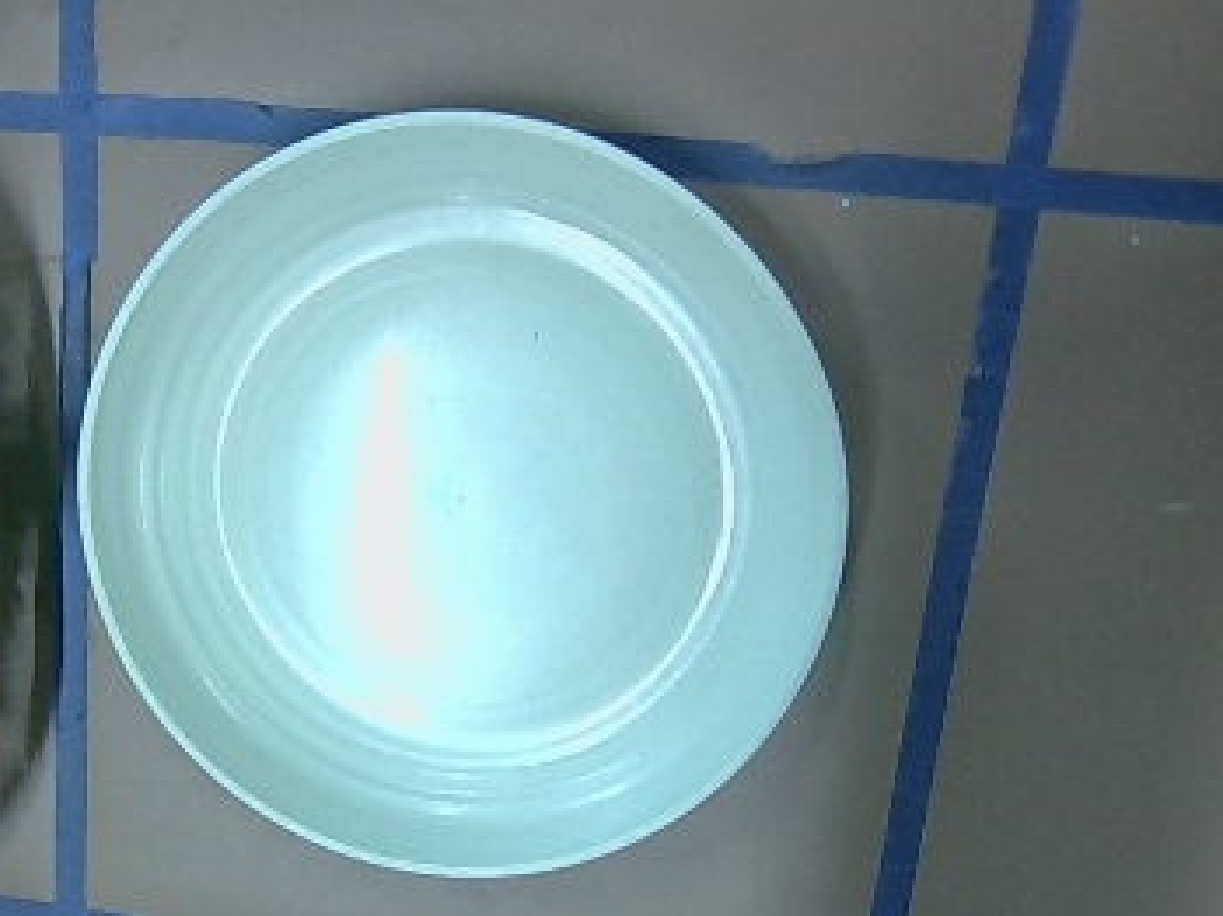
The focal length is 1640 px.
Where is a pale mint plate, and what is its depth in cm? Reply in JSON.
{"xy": [462, 466], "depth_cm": 42.7}
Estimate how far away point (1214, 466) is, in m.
0.403
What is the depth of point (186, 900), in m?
0.488
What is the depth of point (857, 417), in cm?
41.4
